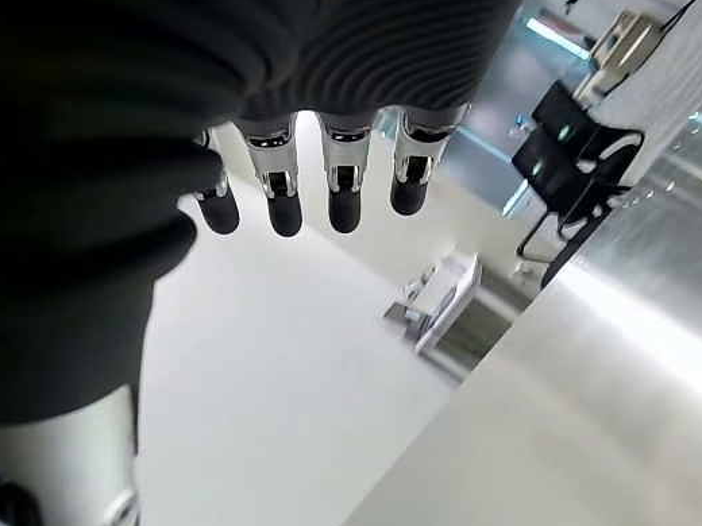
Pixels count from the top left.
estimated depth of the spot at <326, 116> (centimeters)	10.6
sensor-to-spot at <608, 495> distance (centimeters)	23.4
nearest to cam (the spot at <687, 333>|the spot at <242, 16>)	spot at <242, 16>
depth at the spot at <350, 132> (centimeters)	12.2
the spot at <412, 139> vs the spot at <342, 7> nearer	spot at <342, 7>
